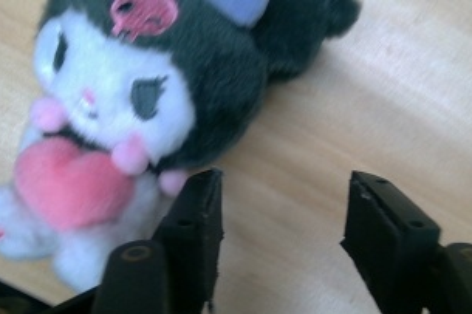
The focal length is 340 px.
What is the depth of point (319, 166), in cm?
14.1
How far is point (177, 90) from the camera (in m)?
0.089
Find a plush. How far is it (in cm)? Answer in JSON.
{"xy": [157, 68], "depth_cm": 8.7}
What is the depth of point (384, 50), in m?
0.136
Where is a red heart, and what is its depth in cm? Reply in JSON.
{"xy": [75, 189], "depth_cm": 9.0}
